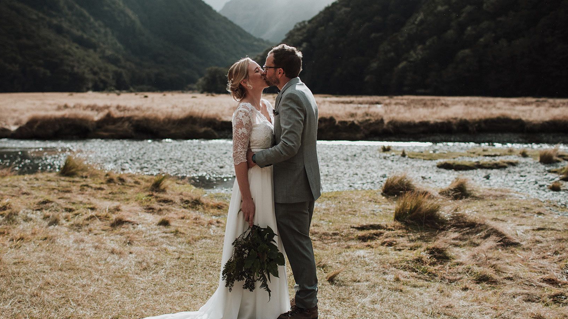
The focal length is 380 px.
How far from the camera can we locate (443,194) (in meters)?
9.24

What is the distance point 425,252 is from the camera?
581cm

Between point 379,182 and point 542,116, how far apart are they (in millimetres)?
20283

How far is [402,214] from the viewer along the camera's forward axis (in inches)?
289

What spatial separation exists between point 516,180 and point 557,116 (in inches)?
704

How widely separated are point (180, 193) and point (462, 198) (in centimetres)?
656

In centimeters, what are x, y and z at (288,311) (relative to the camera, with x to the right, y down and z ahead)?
(3, 147, 377)

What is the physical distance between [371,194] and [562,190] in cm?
494

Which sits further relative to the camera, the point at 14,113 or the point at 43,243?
the point at 14,113

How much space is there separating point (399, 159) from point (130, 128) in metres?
16.1

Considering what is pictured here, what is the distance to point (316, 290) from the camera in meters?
3.77

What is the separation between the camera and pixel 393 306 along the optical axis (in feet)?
13.8

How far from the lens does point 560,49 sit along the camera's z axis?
50.6m

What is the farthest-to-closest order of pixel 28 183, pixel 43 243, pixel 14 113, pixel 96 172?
1. pixel 14 113
2. pixel 96 172
3. pixel 28 183
4. pixel 43 243

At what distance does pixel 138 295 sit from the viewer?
4225 millimetres

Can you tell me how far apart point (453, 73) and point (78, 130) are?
53.8m

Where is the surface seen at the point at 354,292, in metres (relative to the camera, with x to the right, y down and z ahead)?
(0.82, 1.55, 4.58)

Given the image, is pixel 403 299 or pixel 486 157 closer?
pixel 403 299

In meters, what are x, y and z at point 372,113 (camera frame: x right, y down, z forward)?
(6.06, -3.22, 26.76)

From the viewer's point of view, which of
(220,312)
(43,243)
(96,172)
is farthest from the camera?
(96,172)

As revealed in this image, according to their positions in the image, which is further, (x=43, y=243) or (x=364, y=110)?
(x=364, y=110)

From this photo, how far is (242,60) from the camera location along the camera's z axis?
136 inches

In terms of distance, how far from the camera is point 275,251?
348 cm
